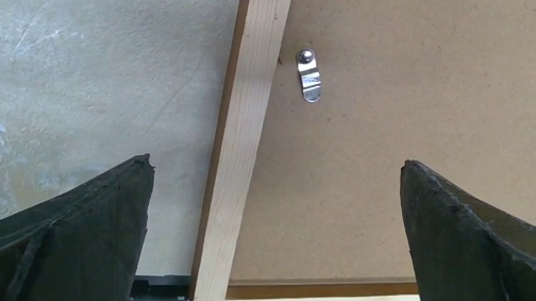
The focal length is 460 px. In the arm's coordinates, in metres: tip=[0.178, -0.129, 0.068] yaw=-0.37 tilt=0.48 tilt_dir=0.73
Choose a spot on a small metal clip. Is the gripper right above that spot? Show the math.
Small metal clip: pixel (308, 72)
Where the gripper would land: (253, 101)
Error right in the picture: about 0.025 m
Error up in the picture: about 0.010 m
Picture right, in the arm's axes = (cos(yaw), sin(yaw)) = (cos(-0.37), sin(-0.37)) = (0.932, -0.362)
Picture up, in the arm's axes = (-sin(yaw), cos(yaw)) = (0.362, 0.932)
Move = error right * picture right + error up * picture up = 0.025 * (0.932, -0.362) + 0.010 * (0.362, 0.932) = (0.027, 0.000) m
Target = tip + move = (0.178, -0.129) + (0.027, 0.000) = (0.205, -0.129) m
Distance to move = sqrt(0.027^2 + 0.000^2) = 0.027 m
Lined up (within 0.02 m)? 0.027 >= 0.02, so no
